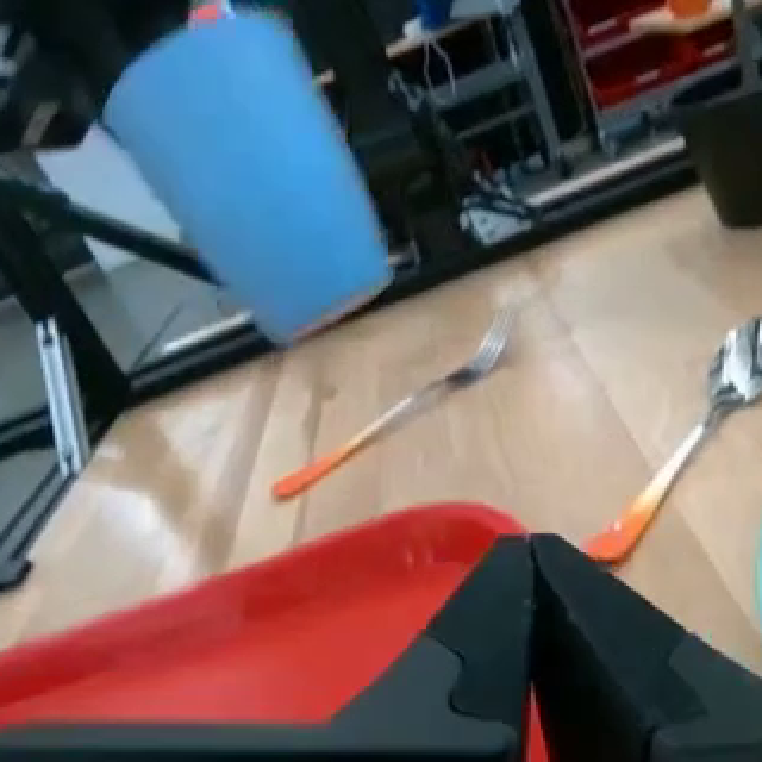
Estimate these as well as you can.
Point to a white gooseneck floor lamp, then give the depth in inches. I can't find the white gooseneck floor lamp in this picture.
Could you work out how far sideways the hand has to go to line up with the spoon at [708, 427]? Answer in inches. Right 4.4 inches
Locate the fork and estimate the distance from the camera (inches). [332, 463], 19.0 inches
